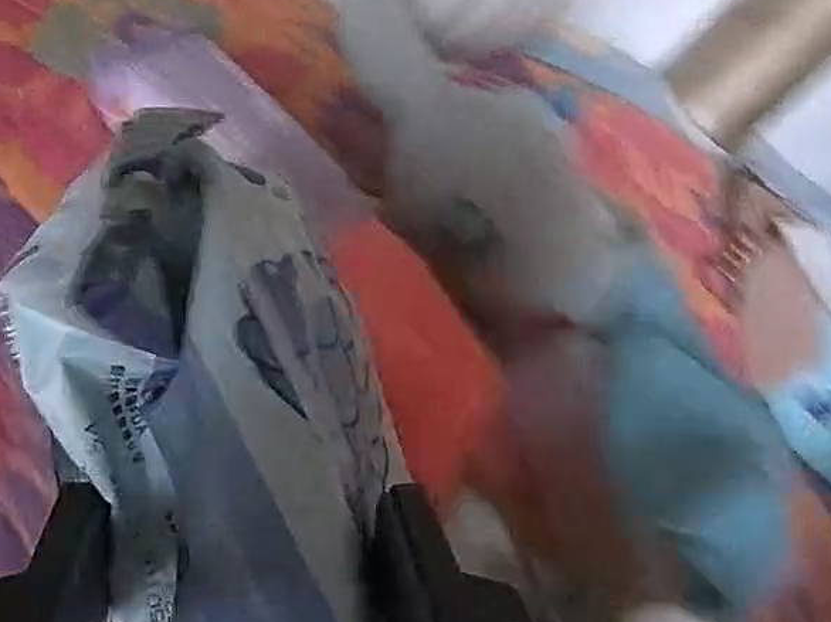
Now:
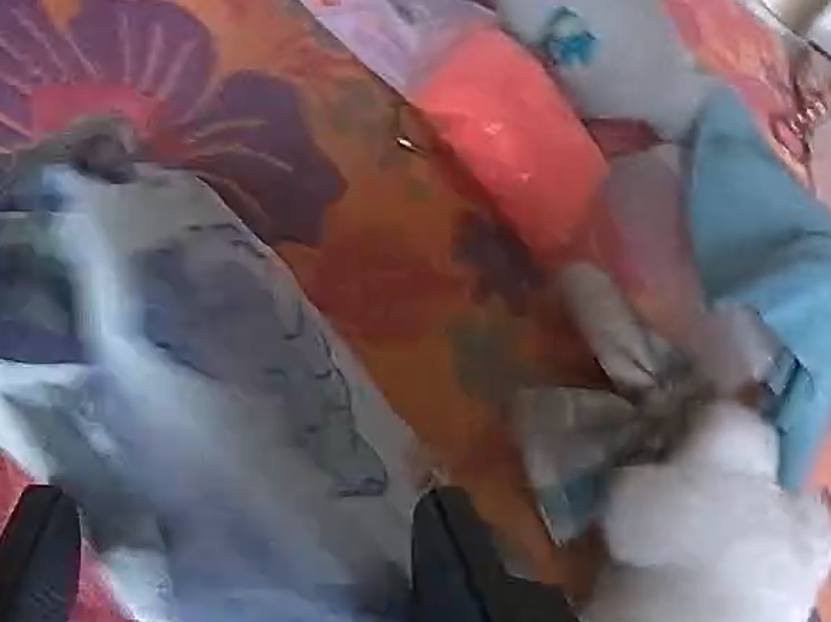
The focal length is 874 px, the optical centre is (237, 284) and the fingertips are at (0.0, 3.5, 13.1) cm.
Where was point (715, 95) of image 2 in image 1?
[637, 275]
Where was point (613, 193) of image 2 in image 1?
[511, 410]
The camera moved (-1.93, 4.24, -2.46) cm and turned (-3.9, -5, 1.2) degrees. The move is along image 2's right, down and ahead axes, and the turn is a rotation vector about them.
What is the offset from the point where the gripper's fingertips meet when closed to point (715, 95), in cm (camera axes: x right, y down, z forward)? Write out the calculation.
Match in image 1: (637, 275)
Lens distortion: too large to triangulate
Estimated depth ~ 26.6 cm
Right of the camera ~ 16.6 cm
Down from the camera ~ -6.6 cm
Offset = (right, down, depth) - fingertips = (16.6, -6.6, 26.6) - (0.0, 3.5, 13.1) = (16.6, -10.1, 13.5) cm
Between the fingers? no
